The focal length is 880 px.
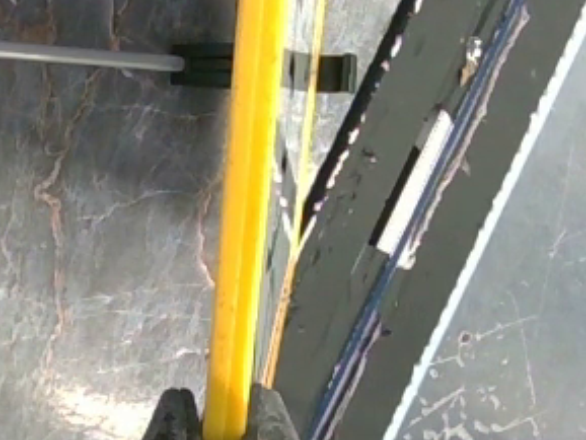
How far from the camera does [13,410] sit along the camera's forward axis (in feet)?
0.923

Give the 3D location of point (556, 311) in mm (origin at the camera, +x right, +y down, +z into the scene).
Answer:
(157, 55, 533)

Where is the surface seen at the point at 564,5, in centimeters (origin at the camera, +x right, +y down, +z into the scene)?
(13.4, -10.5, 45.5)

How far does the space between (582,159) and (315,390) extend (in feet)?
0.729

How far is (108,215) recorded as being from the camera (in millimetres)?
291

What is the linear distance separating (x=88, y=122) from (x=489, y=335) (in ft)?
0.935

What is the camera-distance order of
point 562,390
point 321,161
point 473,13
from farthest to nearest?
point 562,390 > point 473,13 > point 321,161

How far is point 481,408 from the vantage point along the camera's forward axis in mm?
498

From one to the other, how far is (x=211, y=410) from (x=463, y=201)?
0.329 meters

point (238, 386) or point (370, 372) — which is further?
point (370, 372)

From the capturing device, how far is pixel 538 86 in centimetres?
45.5

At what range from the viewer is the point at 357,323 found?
15.76 inches

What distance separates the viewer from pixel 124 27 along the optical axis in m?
0.278

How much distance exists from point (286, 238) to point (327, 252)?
32 mm

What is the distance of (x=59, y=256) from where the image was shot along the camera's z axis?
0.923 ft

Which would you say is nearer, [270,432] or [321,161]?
[270,432]

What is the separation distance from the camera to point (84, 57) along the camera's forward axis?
0.885 feet

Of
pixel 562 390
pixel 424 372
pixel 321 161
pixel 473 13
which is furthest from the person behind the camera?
pixel 562 390

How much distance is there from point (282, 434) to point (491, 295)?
1.214 ft

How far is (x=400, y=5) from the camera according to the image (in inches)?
14.68

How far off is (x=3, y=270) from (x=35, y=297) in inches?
0.60

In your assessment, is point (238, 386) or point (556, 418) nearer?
point (238, 386)

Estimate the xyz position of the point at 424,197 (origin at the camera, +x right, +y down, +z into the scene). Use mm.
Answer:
(60, -10, 411)
